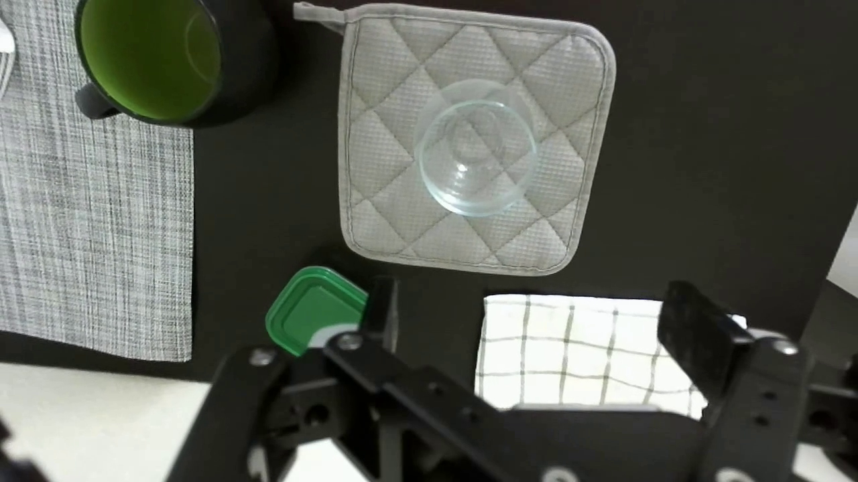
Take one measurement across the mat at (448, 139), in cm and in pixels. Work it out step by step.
Real size ~ 21.2 cm
Edge pixels: (338, 128), (598, 154)
Apparent size = sqrt((598 - 338)**2 + (154 - 128)**2) = 261 px
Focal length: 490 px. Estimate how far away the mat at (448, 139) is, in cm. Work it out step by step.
Depth = focal length * real size / apparent size = 490 * 21.2 / 261 = 39.8 cm
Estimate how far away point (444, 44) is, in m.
0.371
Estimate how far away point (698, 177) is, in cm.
40.4
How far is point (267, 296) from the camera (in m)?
0.469
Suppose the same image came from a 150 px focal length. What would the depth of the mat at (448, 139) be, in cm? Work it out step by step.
Depth = focal length * real size / apparent size = 150 * 21.2 / 261 = 12.2 cm
